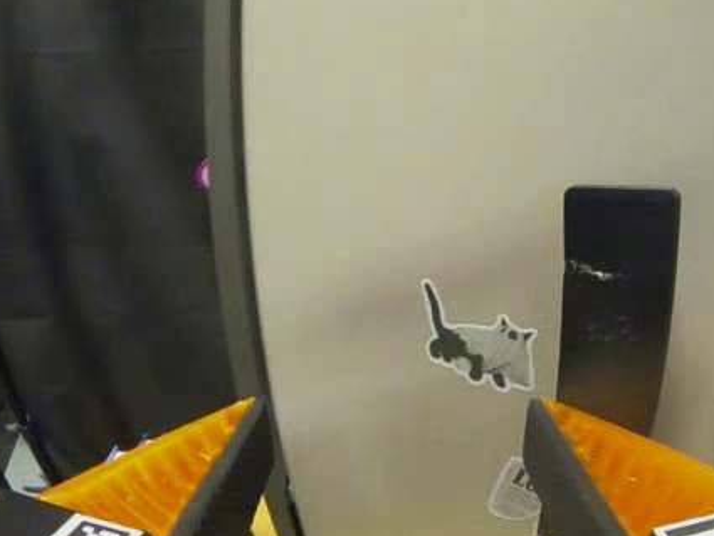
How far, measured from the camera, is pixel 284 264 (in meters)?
0.277

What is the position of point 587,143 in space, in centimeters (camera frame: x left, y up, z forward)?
(-7.4, 4.4, 15.7)

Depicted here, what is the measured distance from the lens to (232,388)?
73.3 centimetres

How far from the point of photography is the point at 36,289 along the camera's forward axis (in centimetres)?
61.9

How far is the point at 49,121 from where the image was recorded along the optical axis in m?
0.567

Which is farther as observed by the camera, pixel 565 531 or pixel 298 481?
pixel 298 481

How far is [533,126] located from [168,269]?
57.8 cm

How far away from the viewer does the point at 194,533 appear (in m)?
0.090

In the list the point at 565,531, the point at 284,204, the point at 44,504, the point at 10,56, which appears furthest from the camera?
the point at 10,56

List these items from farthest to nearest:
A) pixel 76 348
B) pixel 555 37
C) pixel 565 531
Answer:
pixel 76 348 > pixel 555 37 > pixel 565 531

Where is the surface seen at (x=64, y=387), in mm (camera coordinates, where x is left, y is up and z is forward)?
(409, -207, 665)

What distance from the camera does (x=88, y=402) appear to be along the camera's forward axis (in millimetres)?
686

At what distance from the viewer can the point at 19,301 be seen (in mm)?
612

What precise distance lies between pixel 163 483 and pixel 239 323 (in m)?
0.201

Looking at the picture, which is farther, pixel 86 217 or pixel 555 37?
pixel 86 217

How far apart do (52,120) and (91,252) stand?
19.5 centimetres

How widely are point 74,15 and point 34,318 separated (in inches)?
17.40

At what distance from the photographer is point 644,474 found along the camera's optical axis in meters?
0.102

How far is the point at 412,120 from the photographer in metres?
0.203

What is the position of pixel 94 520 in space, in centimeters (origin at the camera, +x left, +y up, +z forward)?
(4.9, -5.5, 8.1)

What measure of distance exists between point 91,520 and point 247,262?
220 mm

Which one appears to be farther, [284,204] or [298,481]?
[298,481]

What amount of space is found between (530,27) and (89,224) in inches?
24.04
